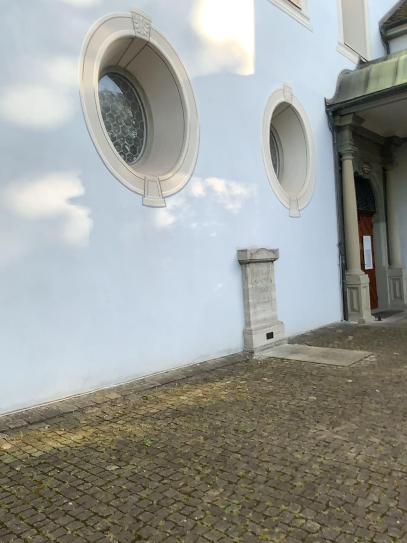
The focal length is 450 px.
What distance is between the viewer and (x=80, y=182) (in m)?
4.86

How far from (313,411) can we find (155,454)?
4.95 ft

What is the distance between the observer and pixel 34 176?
4.43 metres

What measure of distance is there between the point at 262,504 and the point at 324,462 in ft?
2.19

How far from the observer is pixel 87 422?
3873mm

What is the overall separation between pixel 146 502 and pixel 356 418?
1.98 meters

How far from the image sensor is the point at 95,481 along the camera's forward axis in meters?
2.81

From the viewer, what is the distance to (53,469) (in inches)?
118

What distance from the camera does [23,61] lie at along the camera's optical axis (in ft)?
14.4

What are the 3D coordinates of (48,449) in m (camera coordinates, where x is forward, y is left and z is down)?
(3.32, 1.13, 1.35)

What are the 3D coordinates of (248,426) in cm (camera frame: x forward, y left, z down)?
(365, -37, 130)

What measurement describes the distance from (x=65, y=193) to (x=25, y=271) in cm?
94

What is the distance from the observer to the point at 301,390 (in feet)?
15.1

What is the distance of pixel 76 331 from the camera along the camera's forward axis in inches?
187

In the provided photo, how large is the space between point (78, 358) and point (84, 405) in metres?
0.56

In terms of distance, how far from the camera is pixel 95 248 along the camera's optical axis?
5.00m

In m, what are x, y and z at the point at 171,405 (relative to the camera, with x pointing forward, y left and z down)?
(4.28, 0.29, 1.32)

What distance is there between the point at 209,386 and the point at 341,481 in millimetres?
2366
